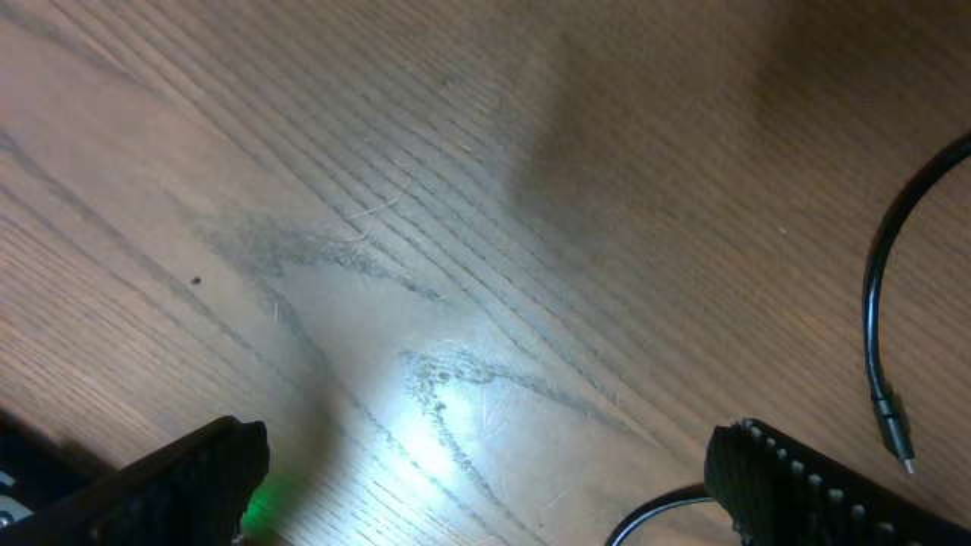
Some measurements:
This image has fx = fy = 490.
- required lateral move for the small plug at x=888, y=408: right
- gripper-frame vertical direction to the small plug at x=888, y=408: down
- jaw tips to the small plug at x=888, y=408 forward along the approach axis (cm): 7.6
